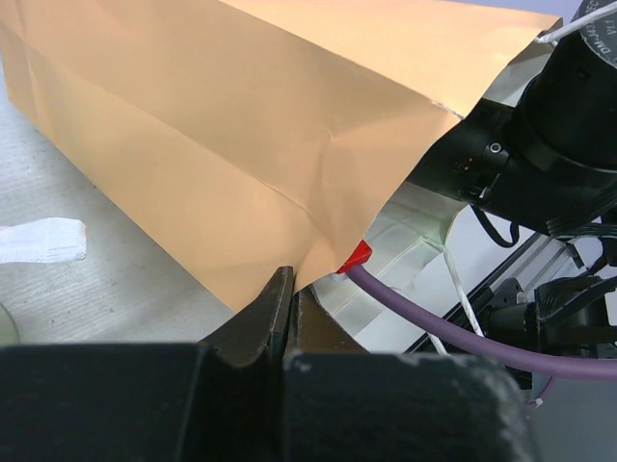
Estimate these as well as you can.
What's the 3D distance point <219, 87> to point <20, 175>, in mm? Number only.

223

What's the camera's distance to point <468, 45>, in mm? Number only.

110

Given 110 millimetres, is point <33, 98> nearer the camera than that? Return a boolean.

False

